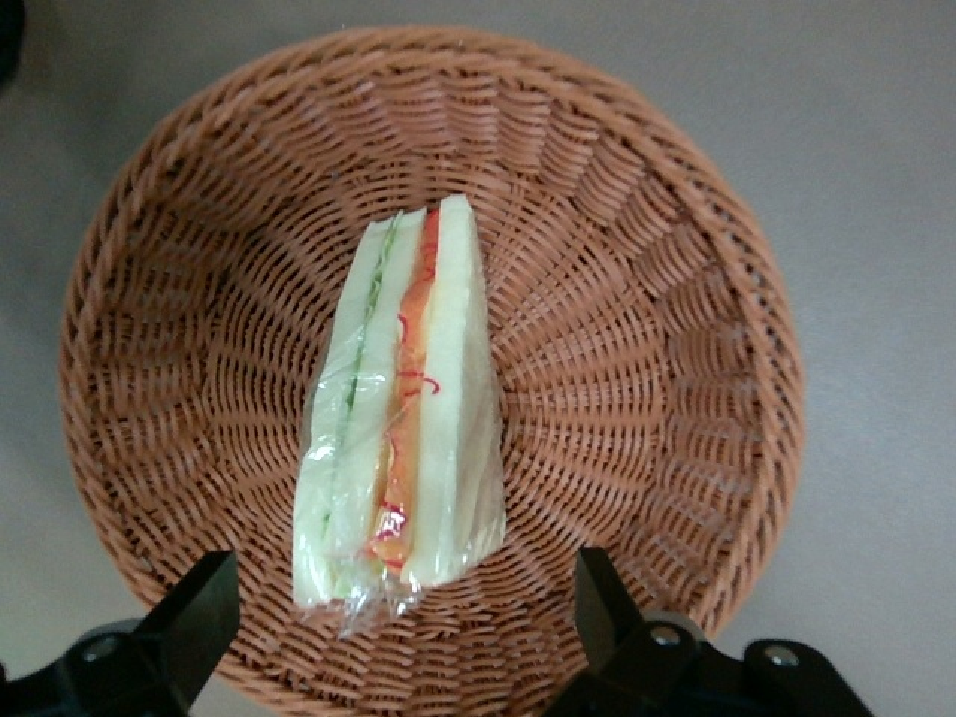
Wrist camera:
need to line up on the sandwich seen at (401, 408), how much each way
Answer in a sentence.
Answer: The gripper is lined up with the sandwich seen at (401, 408) once it moves 1.3 centimeters to the left and 3.6 centimeters up.
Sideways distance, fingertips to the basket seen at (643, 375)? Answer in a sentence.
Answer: Centering the tool tip on the basket seen at (643, 375) calls for a sideways translation of 8.3 centimeters to the right.
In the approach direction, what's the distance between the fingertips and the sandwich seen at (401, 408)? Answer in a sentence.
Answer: The forward distance from the fingertips along the gripper's axis to the sandwich seen at (401, 408) is 2.2 centimeters.
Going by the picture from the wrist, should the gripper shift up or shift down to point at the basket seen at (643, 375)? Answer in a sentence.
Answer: Pointing the TCP at the basket seen at (643, 375) means moving it in the image up.
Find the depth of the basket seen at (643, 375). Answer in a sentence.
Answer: The picture puts the basket seen at (643, 375) at a depth of 25.4 centimeters.
